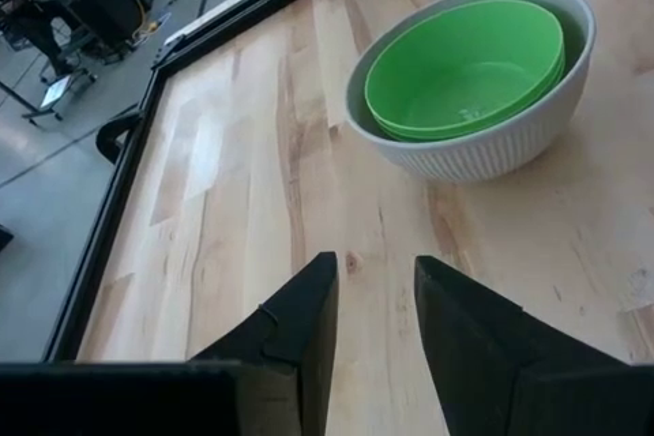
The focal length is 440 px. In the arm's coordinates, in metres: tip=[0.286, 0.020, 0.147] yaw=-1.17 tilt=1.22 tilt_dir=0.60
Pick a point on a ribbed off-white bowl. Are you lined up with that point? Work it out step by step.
Ribbed off-white bowl: at (496, 136)
Spot straight below the gripper: below the picture
Error right in the picture ~ 0.043 m
Error up in the picture ~ 0.114 m
Picture right, in the arm's axes = (cos(yaw), sin(yaw)) = (cos(-1.17), sin(-1.17)) = (0.390, -0.921)
Picture up, in the arm's axes = (-sin(yaw), cos(yaw)) = (0.921, 0.390)
Move = error right * picture right + error up * picture up = 0.043 * (0.390, -0.921) + 0.114 * (0.921, 0.390) = (0.122, 0.005) m
Target = tip + move = (0.286, 0.020) + (0.122, 0.005) = (0.408, 0.025) m
Distance to move = sqrt(0.122**2 + 0.005**2) = 0.122 m
Lined up (within 0.02 m)? 0.122 >= 0.02, so no
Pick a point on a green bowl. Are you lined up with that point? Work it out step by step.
Green bowl: at (469, 61)
Spot straight below the gripper: below the picture
Error right in the picture ~ 0.049 m
Error up in the picture ~ 0.233 m
Picture right, in the arm's axes = (cos(yaw), sin(yaw)) = (cos(-1.17), sin(-1.17)) = (0.390, -0.921)
Picture up, in the arm's axes = (-sin(yaw), cos(yaw)) = (0.921, 0.390)
Move = error right * picture right + error up * picture up = 0.049 * (0.390, -0.921) + 0.233 * (0.921, 0.390) = (0.234, 0.046) m
Target = tip + move = (0.286, 0.020) + (0.234, 0.046) = (0.520, 0.066) m
Distance to move = sqrt(0.234**2 + 0.046**2) = 0.238 m
Lined up (within 0.02 m)? 0.238 >= 0.02, so no
